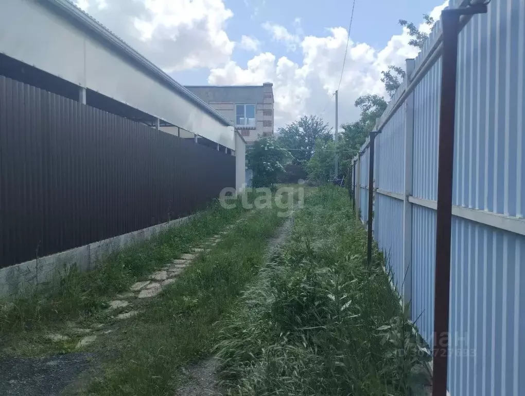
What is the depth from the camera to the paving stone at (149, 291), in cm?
513.7
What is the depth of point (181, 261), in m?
6.857
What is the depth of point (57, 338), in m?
3.691
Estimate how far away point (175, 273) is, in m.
6.129
